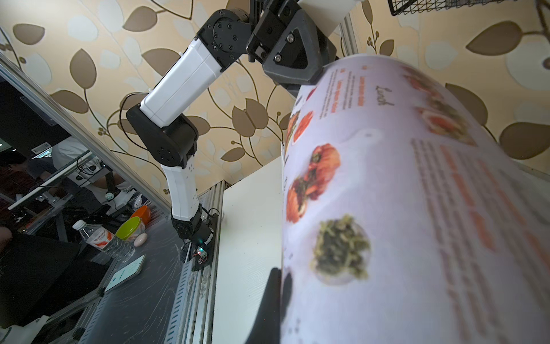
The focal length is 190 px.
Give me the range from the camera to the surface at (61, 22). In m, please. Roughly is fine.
~0.60 m.

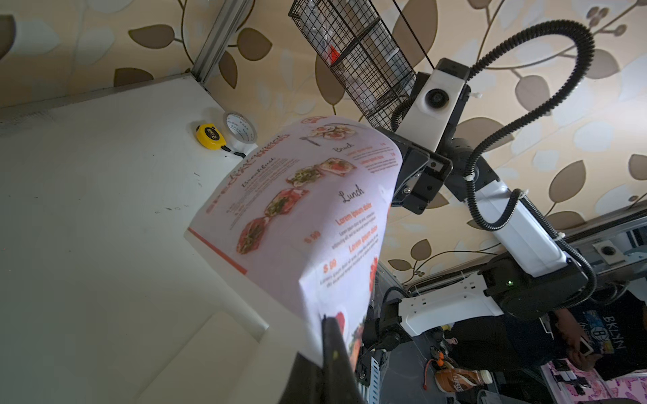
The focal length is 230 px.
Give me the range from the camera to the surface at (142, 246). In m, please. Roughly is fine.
~0.36 m.

